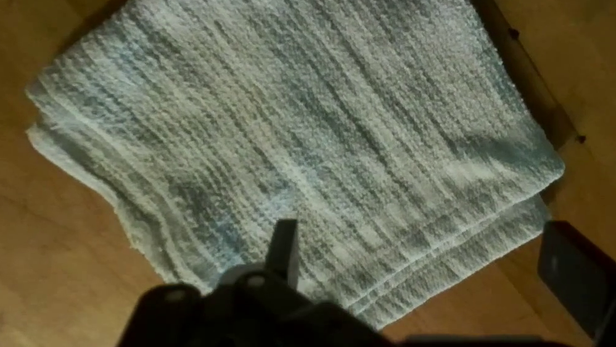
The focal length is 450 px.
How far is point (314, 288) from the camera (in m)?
0.250
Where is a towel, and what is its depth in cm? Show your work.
Location: (288, 89)
Opposite edges: (127, 233), (480, 21)
Span in pixels = √((480 - 127)² + (233 - 21)²) = 412 px
Physical span ≈ 20.2 cm
Depth = focal length × physical span / span in pixels = 450 × 20.2 / 412 = 22.1 cm
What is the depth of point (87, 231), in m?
0.239
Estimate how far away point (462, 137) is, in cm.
22.7
